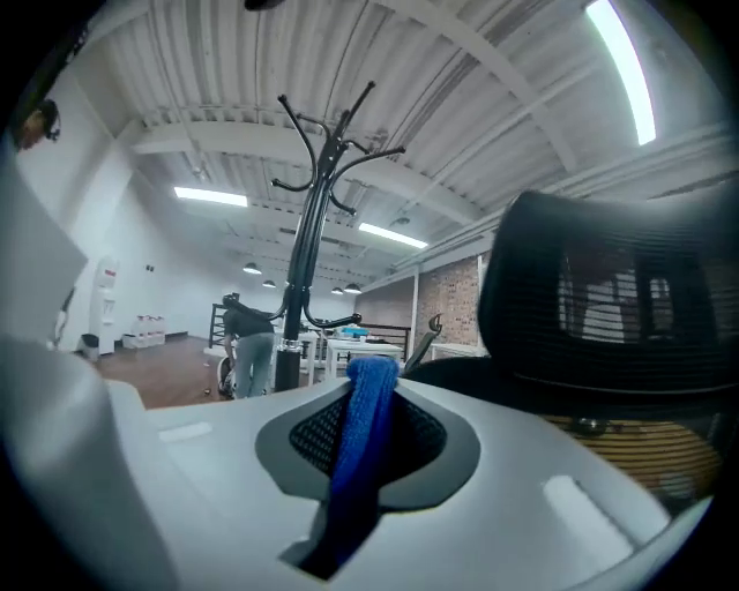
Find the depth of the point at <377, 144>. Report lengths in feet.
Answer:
5.5ft.
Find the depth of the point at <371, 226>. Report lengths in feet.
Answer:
8.1ft.
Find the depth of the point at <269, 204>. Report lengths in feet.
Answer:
9.7ft.
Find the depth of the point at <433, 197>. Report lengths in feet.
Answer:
6.8ft.
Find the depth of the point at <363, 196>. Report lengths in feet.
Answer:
8.7ft.
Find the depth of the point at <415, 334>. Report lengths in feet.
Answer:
13.6ft.
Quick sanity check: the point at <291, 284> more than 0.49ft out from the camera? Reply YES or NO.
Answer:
YES.
